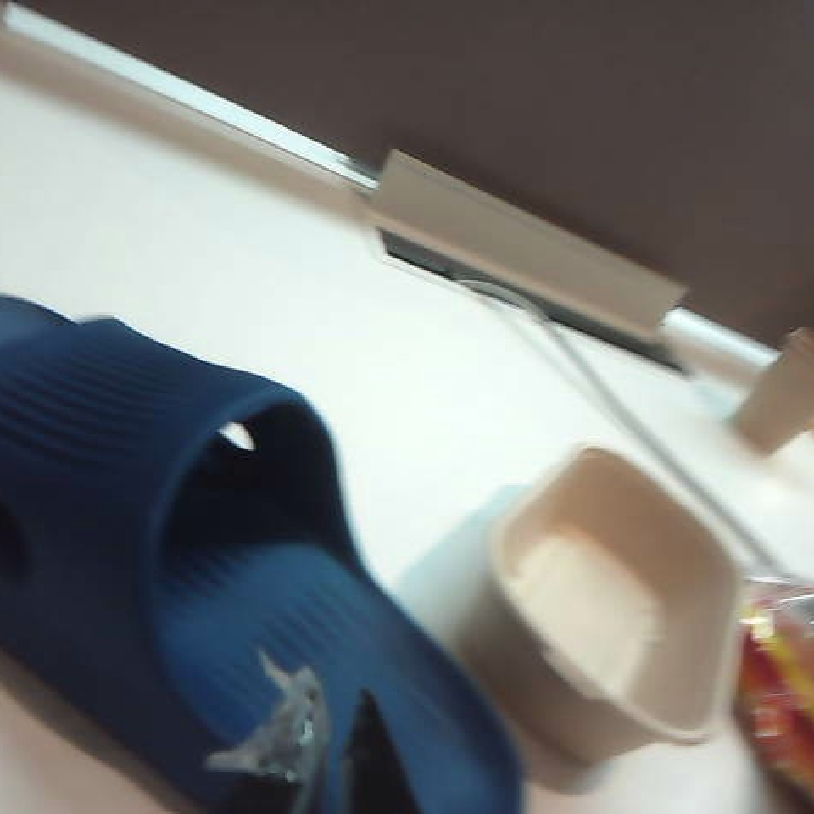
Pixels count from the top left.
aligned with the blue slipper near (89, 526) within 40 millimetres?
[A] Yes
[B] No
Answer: [B] No
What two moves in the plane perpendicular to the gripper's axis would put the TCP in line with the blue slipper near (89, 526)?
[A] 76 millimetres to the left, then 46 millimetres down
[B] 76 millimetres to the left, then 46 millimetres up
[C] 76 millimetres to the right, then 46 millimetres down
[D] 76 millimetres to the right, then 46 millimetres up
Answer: [A] 76 millimetres to the left, then 46 millimetres down
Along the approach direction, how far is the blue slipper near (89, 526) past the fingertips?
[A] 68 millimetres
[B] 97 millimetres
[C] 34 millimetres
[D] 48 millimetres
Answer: [B] 97 millimetres
